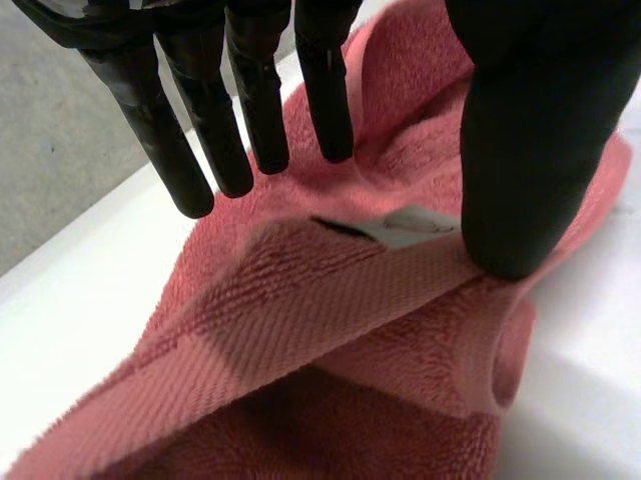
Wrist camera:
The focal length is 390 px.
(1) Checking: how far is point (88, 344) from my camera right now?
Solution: Around 0.328 m.
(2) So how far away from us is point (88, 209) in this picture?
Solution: Roughly 0.648 m.
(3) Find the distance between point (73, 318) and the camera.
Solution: I'd estimate 0.370 m.
